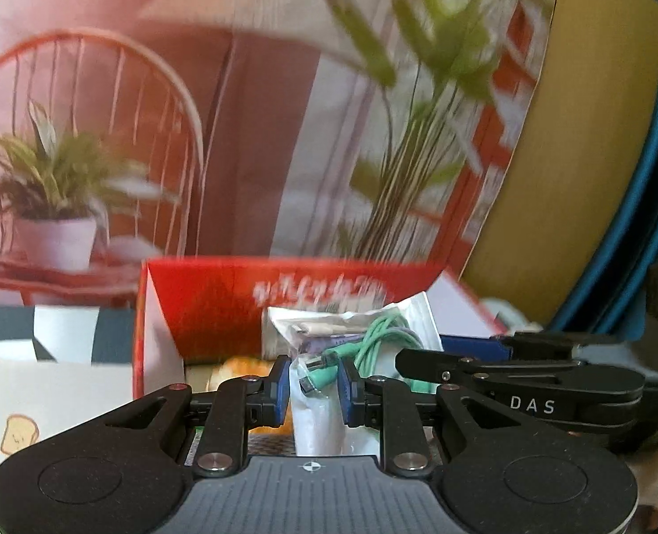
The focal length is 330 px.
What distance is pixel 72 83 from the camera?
0.25 m

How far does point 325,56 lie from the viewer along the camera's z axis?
34.7cm

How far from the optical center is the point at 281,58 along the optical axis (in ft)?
1.09

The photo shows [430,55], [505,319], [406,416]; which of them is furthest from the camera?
[505,319]

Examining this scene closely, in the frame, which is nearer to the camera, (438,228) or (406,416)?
(406,416)

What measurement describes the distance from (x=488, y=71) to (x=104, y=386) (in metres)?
0.65

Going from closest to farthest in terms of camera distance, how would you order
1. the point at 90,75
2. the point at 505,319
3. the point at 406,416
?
the point at 406,416 → the point at 90,75 → the point at 505,319

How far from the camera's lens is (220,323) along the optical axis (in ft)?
0.92

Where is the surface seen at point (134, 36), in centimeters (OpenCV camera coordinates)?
(-20.9, -26.1, 25.3)

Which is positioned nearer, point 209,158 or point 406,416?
point 406,416

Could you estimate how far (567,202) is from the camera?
0.54 meters

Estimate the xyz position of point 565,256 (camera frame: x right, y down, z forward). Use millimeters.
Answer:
(509, -29, 583)

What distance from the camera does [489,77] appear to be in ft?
1.37

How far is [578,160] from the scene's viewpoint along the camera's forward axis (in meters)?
0.49

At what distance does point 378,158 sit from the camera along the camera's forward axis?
1.491ft

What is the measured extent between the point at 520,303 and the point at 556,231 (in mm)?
184

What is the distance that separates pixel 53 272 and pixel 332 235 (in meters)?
0.44

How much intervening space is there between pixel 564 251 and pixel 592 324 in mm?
176

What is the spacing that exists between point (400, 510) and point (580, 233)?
2.416 ft

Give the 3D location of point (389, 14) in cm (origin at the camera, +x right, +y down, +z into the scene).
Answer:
(8.2, -32.5, 33.2)

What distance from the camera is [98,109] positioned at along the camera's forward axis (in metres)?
0.28

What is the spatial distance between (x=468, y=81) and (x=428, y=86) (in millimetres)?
75

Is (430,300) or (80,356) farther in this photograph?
(430,300)
